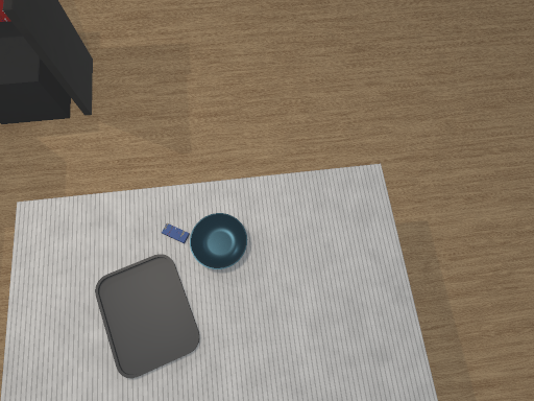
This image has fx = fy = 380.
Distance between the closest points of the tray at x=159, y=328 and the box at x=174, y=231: 5 centimetres
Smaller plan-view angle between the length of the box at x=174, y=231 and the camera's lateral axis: 24 degrees
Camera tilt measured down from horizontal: 71 degrees
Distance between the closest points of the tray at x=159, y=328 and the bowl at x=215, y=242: 6 centimetres
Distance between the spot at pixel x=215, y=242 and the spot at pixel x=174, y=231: 12 centimetres
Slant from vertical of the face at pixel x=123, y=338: 90 degrees
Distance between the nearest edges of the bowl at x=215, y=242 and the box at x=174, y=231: 2 centimetres
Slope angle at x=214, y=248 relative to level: 0 degrees
